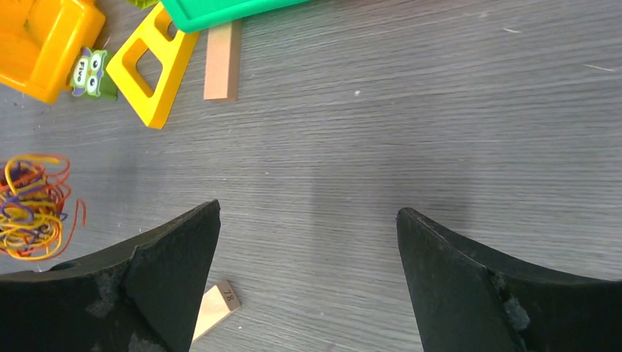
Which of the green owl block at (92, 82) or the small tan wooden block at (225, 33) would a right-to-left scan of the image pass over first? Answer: the small tan wooden block
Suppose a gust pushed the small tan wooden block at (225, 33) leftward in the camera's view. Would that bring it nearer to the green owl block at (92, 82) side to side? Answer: yes
